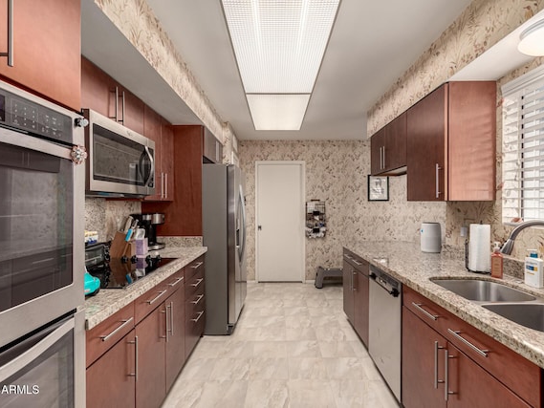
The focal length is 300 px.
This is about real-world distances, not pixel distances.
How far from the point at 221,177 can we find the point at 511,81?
240cm

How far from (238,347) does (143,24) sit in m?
2.63

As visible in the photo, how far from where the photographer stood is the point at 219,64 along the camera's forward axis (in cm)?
246

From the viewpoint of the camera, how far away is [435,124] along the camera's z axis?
213 cm

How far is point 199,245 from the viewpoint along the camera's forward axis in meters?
3.11

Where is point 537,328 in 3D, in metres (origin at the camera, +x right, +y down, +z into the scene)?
(1.19, 0.56, 1.34)

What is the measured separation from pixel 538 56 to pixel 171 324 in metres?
2.77

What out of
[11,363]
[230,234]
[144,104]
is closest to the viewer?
[11,363]

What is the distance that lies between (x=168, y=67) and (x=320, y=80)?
4.41 ft

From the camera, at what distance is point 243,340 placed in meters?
2.99

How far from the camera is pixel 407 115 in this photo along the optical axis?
2550 mm

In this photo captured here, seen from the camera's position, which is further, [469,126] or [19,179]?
[469,126]

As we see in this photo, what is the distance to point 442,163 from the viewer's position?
2.05 m

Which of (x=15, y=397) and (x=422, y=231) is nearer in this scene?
(x=15, y=397)

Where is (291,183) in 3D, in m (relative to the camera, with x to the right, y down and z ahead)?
(0.34, -0.35, 5.34)

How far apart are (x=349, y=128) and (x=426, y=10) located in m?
2.72

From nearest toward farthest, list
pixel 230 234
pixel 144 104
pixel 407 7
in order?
pixel 407 7, pixel 144 104, pixel 230 234

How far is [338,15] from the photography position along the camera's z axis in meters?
1.81

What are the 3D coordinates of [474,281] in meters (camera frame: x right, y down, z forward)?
(1.19, 0.45, 1.76)

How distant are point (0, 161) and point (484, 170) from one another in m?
2.46

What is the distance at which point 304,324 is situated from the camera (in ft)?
11.1

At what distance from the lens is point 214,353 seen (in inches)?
108

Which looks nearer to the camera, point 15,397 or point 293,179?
point 15,397
